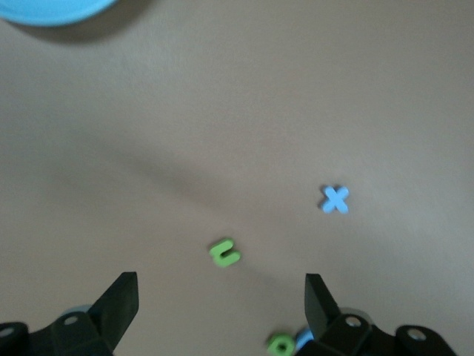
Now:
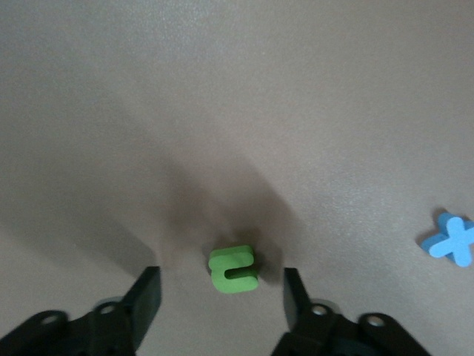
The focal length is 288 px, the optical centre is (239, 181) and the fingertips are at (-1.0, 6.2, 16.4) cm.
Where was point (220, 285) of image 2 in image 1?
[220, 262]
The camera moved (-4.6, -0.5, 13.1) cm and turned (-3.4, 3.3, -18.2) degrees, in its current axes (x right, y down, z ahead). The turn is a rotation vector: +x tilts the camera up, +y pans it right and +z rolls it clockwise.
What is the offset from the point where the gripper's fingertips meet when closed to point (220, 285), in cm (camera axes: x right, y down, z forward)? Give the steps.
Same point in image 1: (220, 262)
Lens distortion: small
Corrected for the turn = (220, 262) rotated by (3.4, -3.3, 18.2) degrees = (182, 232)
Disparity in y = 232 - 285 = -53 px
Pixels from centre = 232 - 181 = 51 px
Depth = (focal length * move down - pixels from centre * move ahead) / disparity = (288 * (-0.5) - 51 * 13.1) / (-53) = (-144 - 668.1) / (-53) = -812.1 / (-53) = 15.3 cm
Right of the camera = (x - centre x) * depth / focal length = (220 - 239) * 15.3 / 288 = -1.0 cm
Down from the camera = (y - centre y) * depth / focal length = (285 - 181) * 15.3 / 288 = 5.5 cm
From the fingertips = (right, down, depth) - fingertips = (-1.0, 5.5, 15.3) - (-1.0, 6.2, 16.4) = (0.0, -0.7, -1.1) cm
Between the fingers? yes
